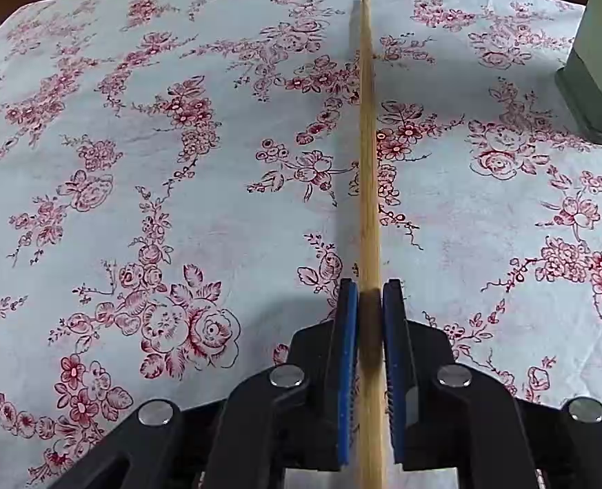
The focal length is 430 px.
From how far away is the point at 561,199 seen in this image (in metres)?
0.146

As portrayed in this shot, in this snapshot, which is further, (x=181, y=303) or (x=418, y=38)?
(x=418, y=38)

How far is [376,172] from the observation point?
0.157 m

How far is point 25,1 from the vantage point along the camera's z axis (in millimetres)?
1175

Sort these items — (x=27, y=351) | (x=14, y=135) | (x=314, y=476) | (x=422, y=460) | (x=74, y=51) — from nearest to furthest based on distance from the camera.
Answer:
1. (x=422, y=460)
2. (x=314, y=476)
3. (x=27, y=351)
4. (x=14, y=135)
5. (x=74, y=51)

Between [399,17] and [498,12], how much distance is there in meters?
0.071

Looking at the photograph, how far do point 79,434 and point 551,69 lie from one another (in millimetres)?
273

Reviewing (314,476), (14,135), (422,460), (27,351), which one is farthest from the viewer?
(14,135)

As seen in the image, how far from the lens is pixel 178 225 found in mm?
154

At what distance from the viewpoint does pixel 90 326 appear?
134 millimetres

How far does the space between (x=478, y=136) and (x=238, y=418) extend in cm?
15.2

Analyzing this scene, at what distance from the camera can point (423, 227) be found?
146 millimetres

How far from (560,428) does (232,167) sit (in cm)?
14.4

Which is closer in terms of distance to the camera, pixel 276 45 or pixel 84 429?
pixel 84 429

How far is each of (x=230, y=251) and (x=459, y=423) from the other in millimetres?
99

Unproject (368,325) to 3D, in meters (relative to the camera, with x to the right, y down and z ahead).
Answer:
(0.019, 0.024, 0.122)

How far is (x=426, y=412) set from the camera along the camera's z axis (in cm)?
7.1

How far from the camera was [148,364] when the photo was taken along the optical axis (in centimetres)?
12.7

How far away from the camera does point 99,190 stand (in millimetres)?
166

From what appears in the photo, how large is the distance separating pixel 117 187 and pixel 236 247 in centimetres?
6.2

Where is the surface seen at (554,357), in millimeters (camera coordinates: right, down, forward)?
(78, 39, 115)

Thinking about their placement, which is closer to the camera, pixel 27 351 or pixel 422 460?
pixel 422 460

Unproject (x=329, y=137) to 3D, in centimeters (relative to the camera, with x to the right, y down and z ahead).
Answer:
(1.1, -4.4, 17.2)
